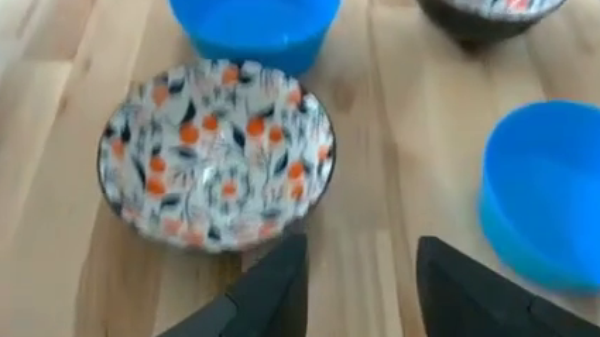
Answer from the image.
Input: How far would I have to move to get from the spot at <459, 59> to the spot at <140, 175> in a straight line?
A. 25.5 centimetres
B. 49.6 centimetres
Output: A
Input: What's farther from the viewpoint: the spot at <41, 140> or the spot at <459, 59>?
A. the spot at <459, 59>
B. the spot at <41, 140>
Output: A
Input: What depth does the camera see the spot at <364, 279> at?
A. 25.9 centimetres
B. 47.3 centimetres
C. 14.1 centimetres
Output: A
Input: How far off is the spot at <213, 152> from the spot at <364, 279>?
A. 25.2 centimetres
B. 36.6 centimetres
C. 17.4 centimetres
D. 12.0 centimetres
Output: D
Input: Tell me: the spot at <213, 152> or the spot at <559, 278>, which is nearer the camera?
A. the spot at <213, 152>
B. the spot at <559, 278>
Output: B
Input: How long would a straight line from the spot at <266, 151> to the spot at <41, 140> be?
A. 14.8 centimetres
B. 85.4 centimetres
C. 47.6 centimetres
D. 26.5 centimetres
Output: A
